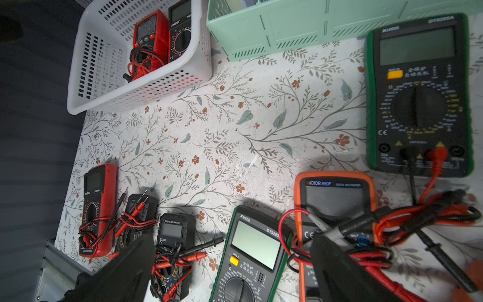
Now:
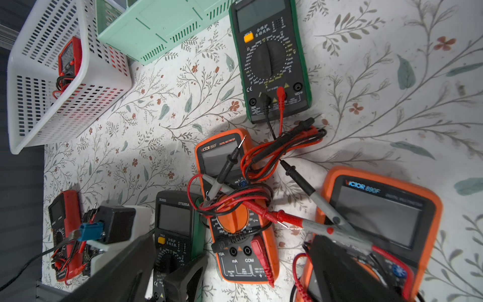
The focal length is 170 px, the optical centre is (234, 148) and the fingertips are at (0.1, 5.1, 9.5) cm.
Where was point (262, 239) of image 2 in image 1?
out of view
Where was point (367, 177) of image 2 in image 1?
out of view
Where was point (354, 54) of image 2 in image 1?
out of view
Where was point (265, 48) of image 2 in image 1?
[412, 92]
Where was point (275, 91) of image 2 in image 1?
[427, 147]
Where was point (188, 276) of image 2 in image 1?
out of view
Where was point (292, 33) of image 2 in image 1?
[461, 88]
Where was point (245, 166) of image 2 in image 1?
[383, 227]
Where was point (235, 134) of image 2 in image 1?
[362, 180]
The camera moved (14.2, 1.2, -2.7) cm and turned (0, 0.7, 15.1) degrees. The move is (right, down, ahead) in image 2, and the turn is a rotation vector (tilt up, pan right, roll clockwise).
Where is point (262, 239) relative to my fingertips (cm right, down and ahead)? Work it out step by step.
In image 1: out of view, so can't triangulate
Depth by eye ~ 19.4 cm
Right of the camera ~ 3.2 cm
Down from the camera ~ 9.7 cm
Offset = (right, down, depth) - fingertips = (3.2, 9.7, 19.4) - (0.1, 5.1, 9.5) = (3.1, 4.6, 9.9) cm
If I closed now, would that point be between the fingertips? no
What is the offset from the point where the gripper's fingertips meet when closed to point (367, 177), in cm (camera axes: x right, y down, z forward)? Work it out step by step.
In image 1: out of view, so can't triangulate
Depth by eye ~ 15.4 cm
Right of the camera ~ 12.1 cm
Down from the camera ~ 2.4 cm
Offset = (right, down, depth) - fingertips = (12.1, 2.4, 15.4) - (0.1, 5.1, 9.5) = (12.0, -2.7, 5.9) cm
If I closed now, would that point be between the fingertips? no
